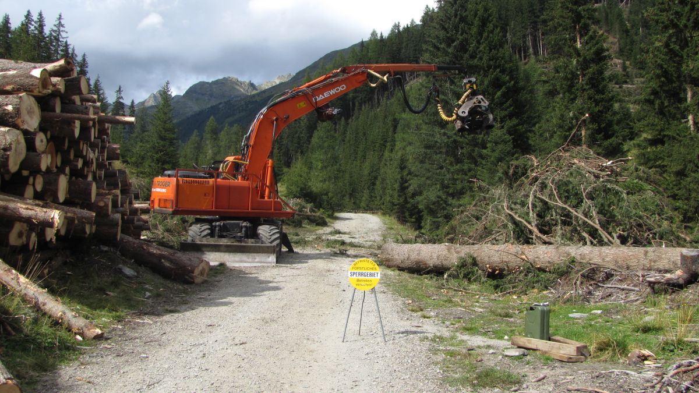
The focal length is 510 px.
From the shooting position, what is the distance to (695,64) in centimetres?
1806

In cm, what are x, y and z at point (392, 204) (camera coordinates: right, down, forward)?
(429, 75, 5075)

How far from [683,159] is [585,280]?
10.3m

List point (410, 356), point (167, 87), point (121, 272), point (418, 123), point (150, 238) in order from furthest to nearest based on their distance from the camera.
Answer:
point (167, 87) > point (418, 123) > point (150, 238) > point (121, 272) > point (410, 356)

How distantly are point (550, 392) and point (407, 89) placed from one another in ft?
211

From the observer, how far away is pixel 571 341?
5969 mm

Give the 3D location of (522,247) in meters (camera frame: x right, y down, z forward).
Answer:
(3.63, 1.06, 10.79)

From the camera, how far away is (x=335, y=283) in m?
10.9

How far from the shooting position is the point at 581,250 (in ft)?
32.5

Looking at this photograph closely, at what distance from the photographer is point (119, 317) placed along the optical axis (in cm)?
715

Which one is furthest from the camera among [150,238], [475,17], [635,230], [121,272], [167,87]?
[167,87]

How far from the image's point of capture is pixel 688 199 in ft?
53.0

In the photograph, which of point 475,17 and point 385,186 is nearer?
point 475,17

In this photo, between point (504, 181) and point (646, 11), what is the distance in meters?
12.6

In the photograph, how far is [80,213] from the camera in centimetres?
746

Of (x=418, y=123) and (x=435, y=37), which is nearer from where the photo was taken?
(x=435, y=37)

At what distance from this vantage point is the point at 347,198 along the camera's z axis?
7900cm

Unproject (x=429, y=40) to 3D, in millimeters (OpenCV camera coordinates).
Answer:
(4304, -8390, 27609)

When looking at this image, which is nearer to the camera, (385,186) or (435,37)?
(435,37)

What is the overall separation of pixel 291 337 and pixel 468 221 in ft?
27.0

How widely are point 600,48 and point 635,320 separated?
20184mm

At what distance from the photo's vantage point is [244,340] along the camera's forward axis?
6.52m

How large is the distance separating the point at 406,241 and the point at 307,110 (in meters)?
4.84
